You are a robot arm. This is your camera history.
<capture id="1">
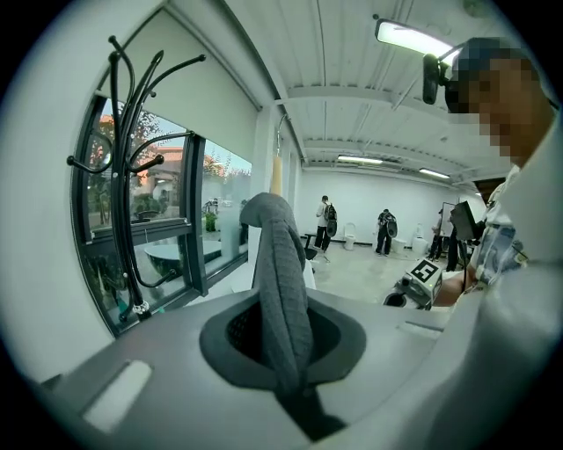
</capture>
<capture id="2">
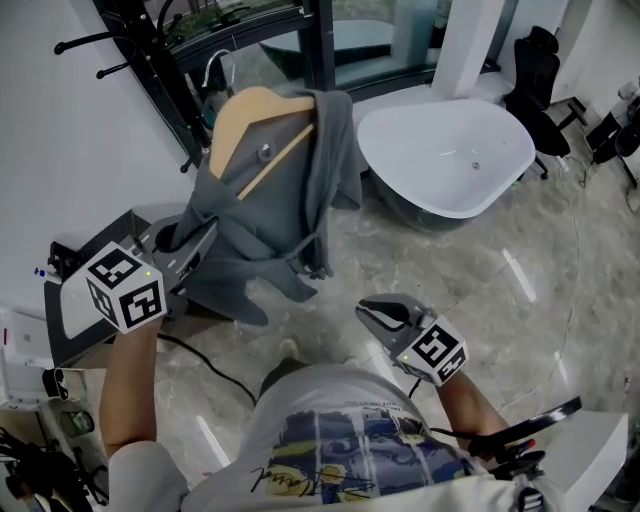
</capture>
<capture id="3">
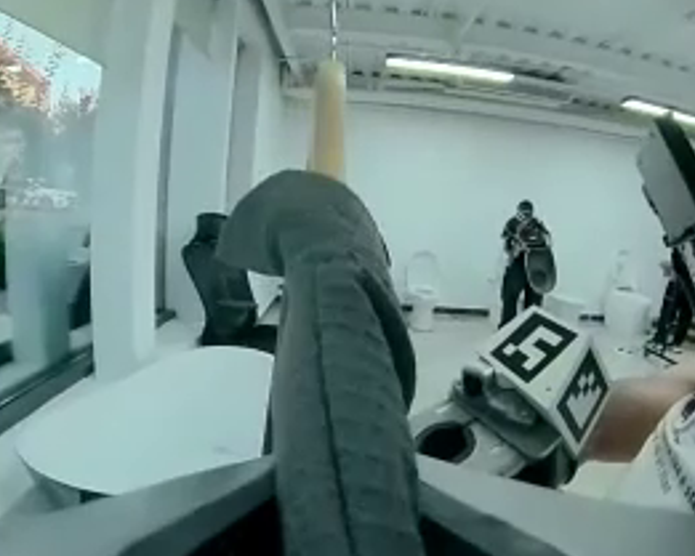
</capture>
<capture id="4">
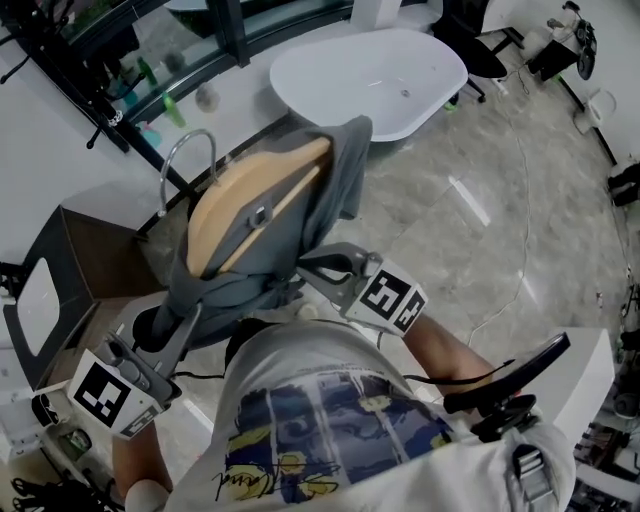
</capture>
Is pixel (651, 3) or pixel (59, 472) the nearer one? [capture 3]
pixel (59, 472)
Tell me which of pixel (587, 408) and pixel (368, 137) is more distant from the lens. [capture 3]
pixel (368, 137)
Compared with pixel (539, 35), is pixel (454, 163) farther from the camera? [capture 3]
yes
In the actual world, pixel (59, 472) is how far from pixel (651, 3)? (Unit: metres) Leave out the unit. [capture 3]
3.78
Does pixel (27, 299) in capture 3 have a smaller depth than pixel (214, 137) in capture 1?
no
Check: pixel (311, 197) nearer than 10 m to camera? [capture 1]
yes
